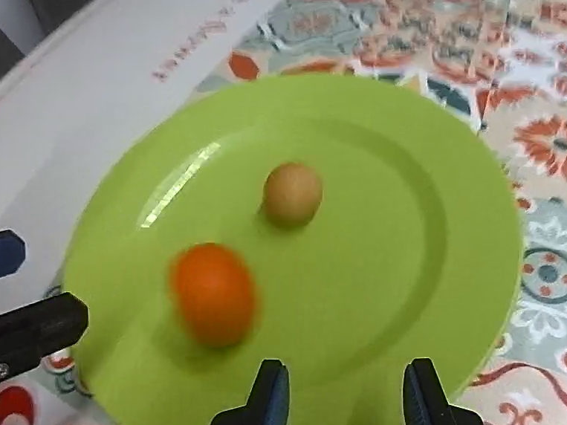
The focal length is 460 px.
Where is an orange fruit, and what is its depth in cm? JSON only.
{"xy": [213, 290], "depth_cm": 16.2}
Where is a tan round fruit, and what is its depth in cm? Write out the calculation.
Position in the image: (292, 199)
Endpoints: (292, 163), (292, 227)
Apparent span = 227 - 163 = 64 px
True span ~ 3.0 cm
Depth = focal length * true span / apparent span = 460 * 3.0 / 64 = 21.6 cm
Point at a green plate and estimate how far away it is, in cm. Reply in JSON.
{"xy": [407, 259], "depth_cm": 20.5}
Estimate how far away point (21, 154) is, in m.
0.30
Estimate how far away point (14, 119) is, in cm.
33.3
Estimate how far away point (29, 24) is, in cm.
74.5
